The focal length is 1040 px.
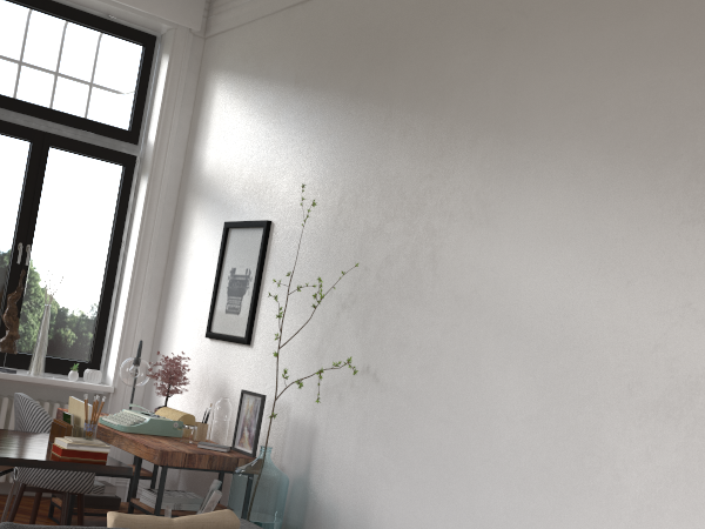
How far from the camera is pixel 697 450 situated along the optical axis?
369 cm

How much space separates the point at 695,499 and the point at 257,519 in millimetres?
2650

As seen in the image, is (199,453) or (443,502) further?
(199,453)

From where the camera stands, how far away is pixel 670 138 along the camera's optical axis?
4107 mm

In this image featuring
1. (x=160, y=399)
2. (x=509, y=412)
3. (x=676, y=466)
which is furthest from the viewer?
(x=160, y=399)

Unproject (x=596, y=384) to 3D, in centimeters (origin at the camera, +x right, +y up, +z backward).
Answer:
(99, -49, -416)

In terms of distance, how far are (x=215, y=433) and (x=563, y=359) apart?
2.66 m

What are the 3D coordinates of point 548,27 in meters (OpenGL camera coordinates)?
(0.91, 1.09, -4.87)

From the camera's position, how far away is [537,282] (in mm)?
4583

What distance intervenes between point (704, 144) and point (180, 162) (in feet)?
16.4

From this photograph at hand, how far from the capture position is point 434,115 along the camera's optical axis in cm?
550

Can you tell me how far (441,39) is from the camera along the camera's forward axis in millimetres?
5587

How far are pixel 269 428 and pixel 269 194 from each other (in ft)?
5.77

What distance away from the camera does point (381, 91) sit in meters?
5.99

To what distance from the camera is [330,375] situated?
5863 millimetres

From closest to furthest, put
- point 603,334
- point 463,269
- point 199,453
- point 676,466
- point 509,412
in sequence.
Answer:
point 676,466 < point 603,334 < point 509,412 < point 463,269 < point 199,453

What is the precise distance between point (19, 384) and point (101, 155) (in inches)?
72.1

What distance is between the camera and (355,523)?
5.39 meters

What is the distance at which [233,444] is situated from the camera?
6.27 meters

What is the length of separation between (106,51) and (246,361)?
2886 mm

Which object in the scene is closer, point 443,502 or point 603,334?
point 603,334

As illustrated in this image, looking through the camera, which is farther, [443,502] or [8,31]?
[8,31]

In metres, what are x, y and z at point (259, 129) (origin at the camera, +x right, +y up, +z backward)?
(-0.63, 0.90, -7.21)
